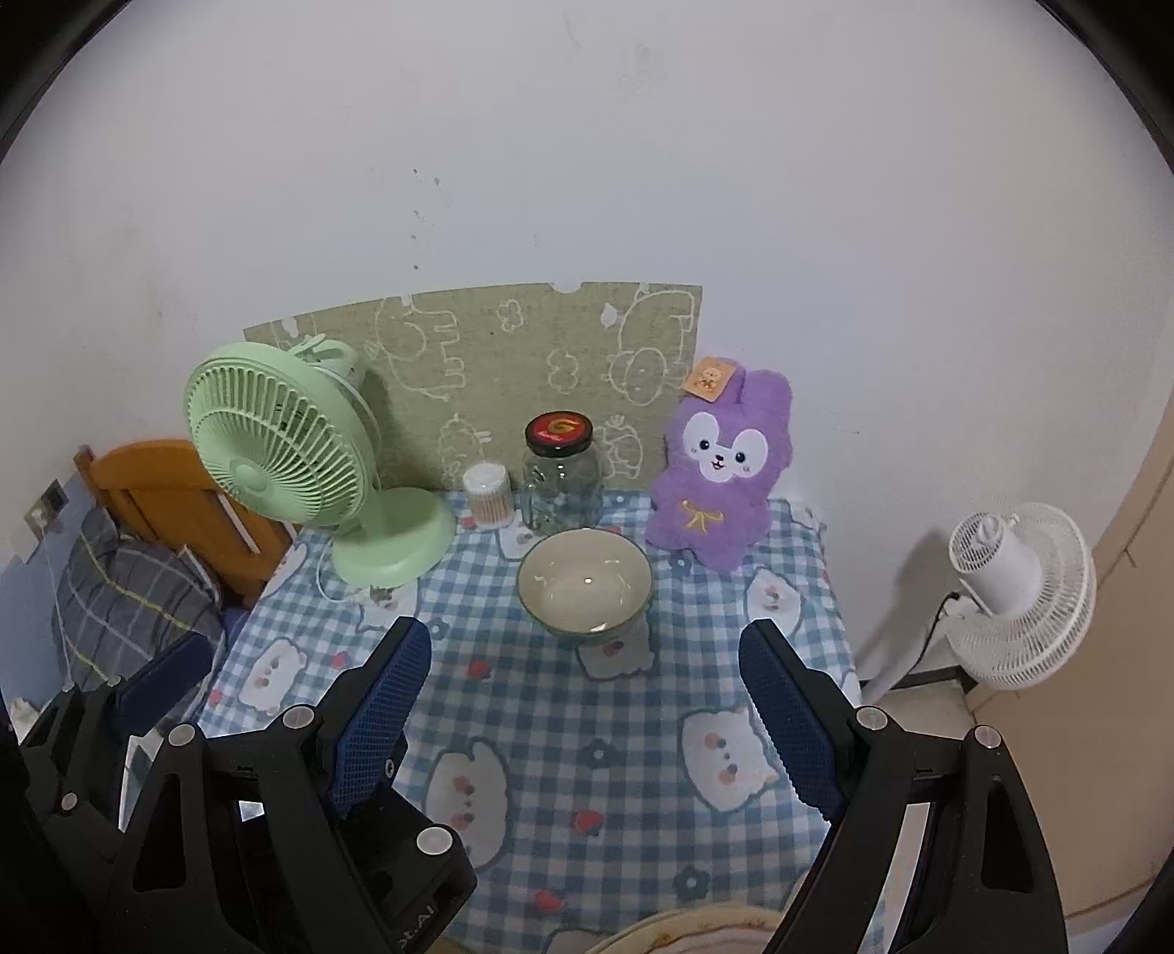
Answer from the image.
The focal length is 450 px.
Operator: A robot reported the green fan as the more distant object compared with the purple toy. Was that report accurate?
Robot: no
Operator: Would a coin placed midway between the green fan and the purple toy be on the left of the purple toy in the photo?
Robot: yes
Operator: After rotating the picture a whole turn, is the purple toy on the left or right of the green fan?
Robot: right
